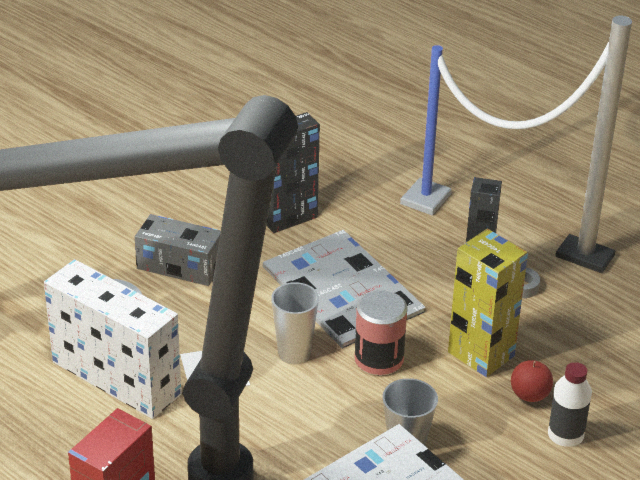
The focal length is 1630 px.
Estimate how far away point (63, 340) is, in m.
2.38
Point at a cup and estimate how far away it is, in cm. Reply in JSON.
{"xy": [410, 406], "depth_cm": 231.8}
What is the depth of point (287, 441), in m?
2.31
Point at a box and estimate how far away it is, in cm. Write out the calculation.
Location: (177, 249)
Endpoints: (169, 276), (182, 221)
Span in pixels = sqrt((182 - 169)^2 + (276 - 221)^2) = 57 px
Physical span: about 9.0 cm
Distance = focal length * physical span / span in pixels = 1630 * 9.0 / 57 = 257.4 cm
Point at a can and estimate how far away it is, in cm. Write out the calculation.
Location: (380, 332)
Endpoints: (378, 374), (382, 290)
Span in pixels = sqrt((382 - 378)^2 + (374 - 290)^2) = 84 px
Physical span: about 12.5 cm
Distance = focal length * physical span / span in pixels = 1630 * 12.5 / 84 = 242.6 cm
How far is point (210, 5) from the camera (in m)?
3.24
